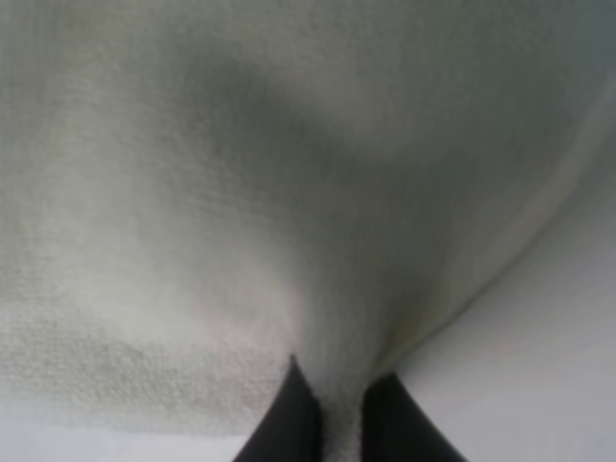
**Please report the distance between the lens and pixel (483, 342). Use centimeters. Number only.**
12.1

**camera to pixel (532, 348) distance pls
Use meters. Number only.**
0.121

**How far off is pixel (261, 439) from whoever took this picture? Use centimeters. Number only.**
8.7

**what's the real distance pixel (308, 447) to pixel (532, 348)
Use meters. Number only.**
0.057

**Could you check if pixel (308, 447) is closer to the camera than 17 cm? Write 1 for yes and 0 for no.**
1

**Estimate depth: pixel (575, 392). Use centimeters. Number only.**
12.6

